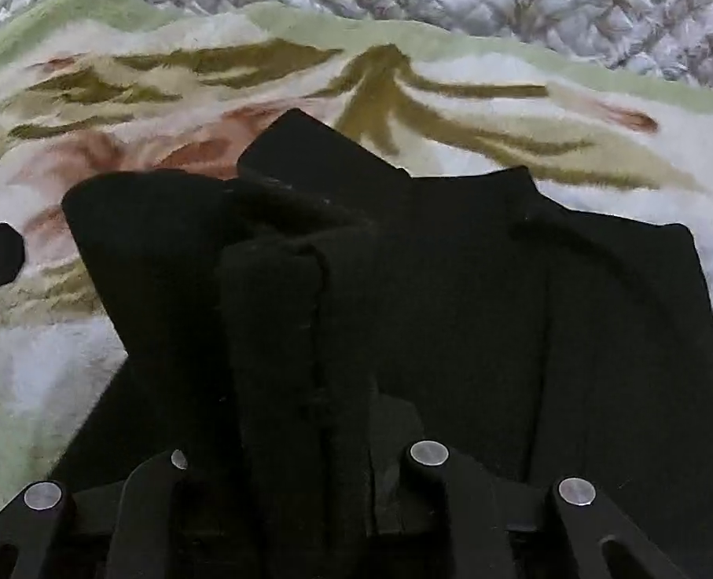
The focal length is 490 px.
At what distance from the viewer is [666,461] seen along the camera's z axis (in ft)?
0.421

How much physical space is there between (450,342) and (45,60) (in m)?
0.438

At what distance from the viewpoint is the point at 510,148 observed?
27.8 centimetres

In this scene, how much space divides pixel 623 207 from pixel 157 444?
249mm

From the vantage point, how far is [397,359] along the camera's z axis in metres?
0.166

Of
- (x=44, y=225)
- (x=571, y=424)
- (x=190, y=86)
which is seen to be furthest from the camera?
(x=190, y=86)

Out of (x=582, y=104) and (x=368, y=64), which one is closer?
(x=582, y=104)

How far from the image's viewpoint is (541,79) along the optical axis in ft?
1.026

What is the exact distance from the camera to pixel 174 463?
7.9 centimetres

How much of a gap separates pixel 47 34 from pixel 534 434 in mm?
524

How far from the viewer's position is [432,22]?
421 millimetres

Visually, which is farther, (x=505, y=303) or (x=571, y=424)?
(x=505, y=303)

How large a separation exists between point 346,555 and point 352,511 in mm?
10

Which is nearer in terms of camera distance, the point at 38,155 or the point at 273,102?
the point at 38,155

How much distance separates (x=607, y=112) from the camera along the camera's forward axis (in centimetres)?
30.1

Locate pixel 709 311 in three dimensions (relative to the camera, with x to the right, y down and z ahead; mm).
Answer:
(156, 14, 171)

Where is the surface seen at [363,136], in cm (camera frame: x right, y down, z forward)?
(0.6, -9.8, 30.1)

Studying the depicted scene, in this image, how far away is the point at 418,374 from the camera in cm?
16.1

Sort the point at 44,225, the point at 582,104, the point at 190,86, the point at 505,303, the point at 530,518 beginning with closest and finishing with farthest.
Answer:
1. the point at 530,518
2. the point at 505,303
3. the point at 44,225
4. the point at 582,104
5. the point at 190,86

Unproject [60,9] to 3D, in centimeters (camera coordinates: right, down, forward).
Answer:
(-30.4, -28.8, 37.2)

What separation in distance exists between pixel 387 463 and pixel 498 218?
0.143 meters

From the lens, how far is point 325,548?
0.073 meters

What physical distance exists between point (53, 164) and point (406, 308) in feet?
0.829
